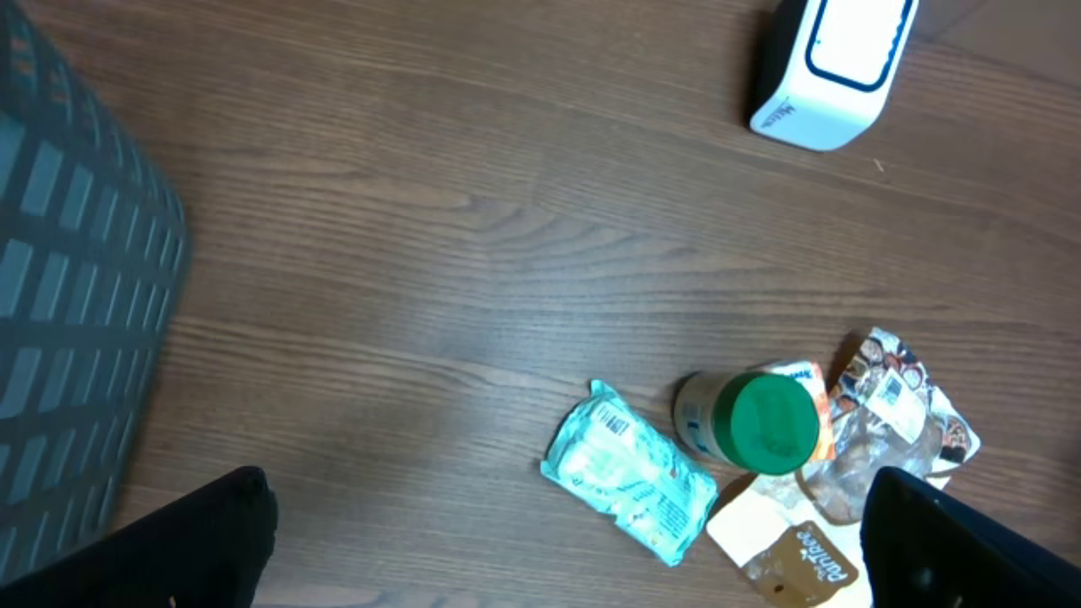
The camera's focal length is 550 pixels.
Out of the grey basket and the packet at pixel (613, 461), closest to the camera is the grey basket.
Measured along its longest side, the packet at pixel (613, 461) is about 12.0cm.
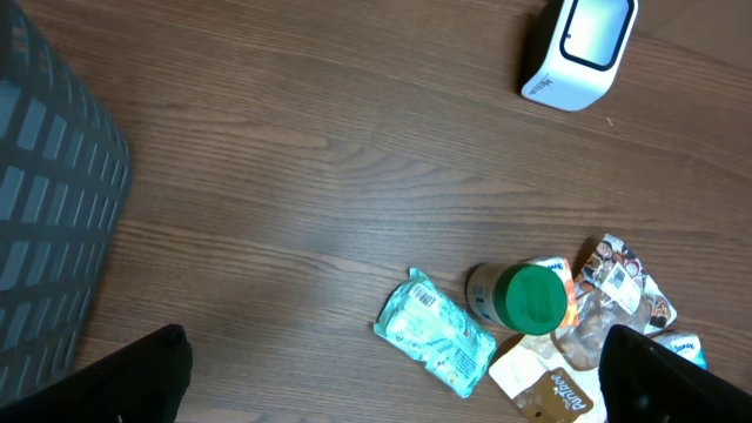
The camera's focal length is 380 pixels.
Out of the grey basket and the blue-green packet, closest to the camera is the grey basket.
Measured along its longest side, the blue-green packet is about 12.2cm.
